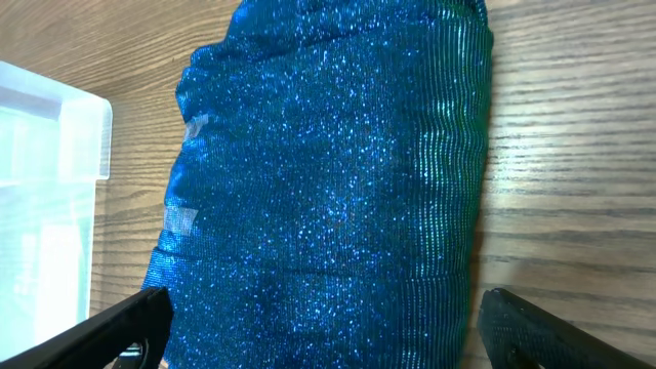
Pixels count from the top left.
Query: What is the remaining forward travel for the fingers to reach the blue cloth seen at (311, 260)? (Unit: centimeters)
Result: 2.8 cm
